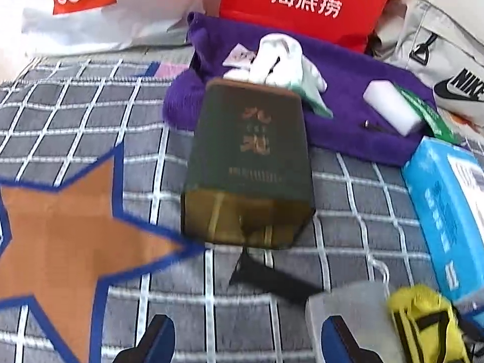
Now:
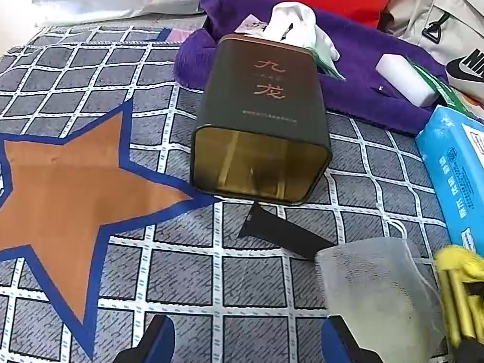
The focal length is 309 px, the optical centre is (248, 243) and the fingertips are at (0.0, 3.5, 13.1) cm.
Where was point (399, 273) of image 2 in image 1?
[381, 315]
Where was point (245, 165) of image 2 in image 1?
[233, 213]
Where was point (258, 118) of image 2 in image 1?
[244, 176]
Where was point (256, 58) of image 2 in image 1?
[243, 106]
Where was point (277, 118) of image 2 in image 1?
[263, 174]
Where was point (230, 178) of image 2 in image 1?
[220, 226]
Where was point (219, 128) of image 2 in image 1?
[206, 188]
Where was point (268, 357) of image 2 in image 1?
out of view
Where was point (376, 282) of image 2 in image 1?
[358, 327]
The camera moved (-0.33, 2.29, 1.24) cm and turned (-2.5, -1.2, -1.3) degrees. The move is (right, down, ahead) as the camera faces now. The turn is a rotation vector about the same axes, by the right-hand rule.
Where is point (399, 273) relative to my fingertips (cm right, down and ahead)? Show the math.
Match in image 1: (381, 315)
Lens distortion: too large to triangulate
Depth by eye ≈ 17.3 cm
Right of the camera ≈ 9.3 cm
Down from the camera ≈ 1.8 cm
Offset = (right, down, depth) − fingertips = (9.3, 1.8, 17.3) − (0.0, 3.5, 13.1) = (9.3, -1.7, 4.2) cm
Is that point where the fingertips would close? no
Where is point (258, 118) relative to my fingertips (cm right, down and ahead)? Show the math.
Match in image 1: (244, 176)
Lens distortion: too large to triangulate
Depth by eye ≈ 16.0 cm
Right of the camera ≈ 0.6 cm
Down from the camera ≈ -6.8 cm
Offset = (right, down, depth) − fingertips = (0.6, -6.8, 16.0) − (0.0, 3.5, 13.1) = (0.6, -10.3, 2.9) cm
Is that point where the fingertips would close? no
